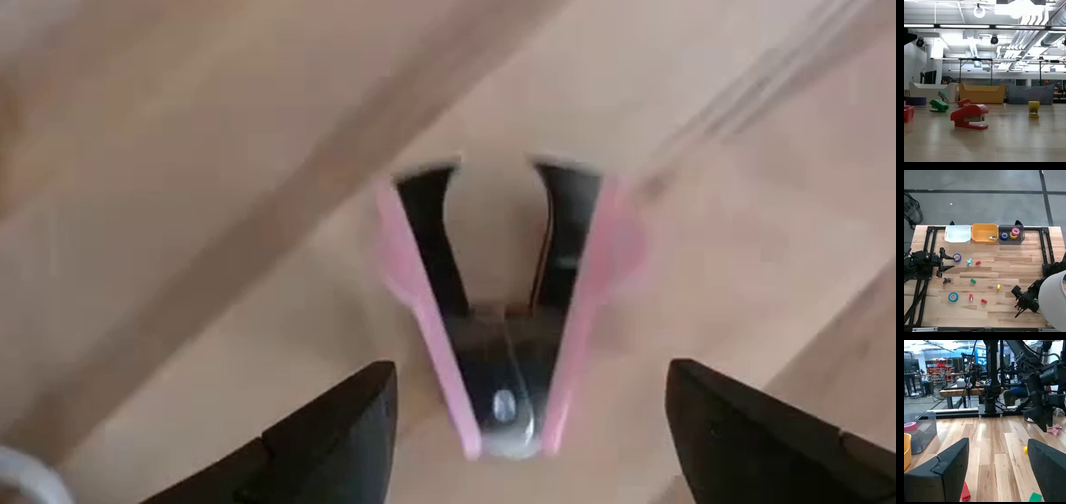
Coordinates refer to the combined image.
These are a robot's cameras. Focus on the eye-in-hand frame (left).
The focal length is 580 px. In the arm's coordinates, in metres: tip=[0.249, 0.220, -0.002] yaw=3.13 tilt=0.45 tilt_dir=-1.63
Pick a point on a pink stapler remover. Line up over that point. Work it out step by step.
Pink stapler remover: pixel (508, 326)
Spot straight below the gripper: (540, 378)
Error right in the picture: about -0.006 m
Error up in the picture: about 0.010 m
Picture right, in the arm's axes = (cos(yaw), sin(yaw)) = (cos(3.13), sin(3.13)) = (-1.000, 0.012)
Picture up, in the arm's axes = (-sin(yaw), cos(yaw)) = (-0.012, -1.000)
Move = error right * picture right + error up * picture up = -0.006 * (-1.000, 0.012) + 0.010 * (-0.012, -1.000) = (0.006, -0.010) m
New position = tip + move = (0.249, 0.220) + (0.006, -0.010) = (0.255, 0.210) m
Distance to move = sqrt(0.006^2 + (-0.010)^2) = 0.012 m
Lined up already (within 0.02 m)? 0.012 < 0.02, so yes
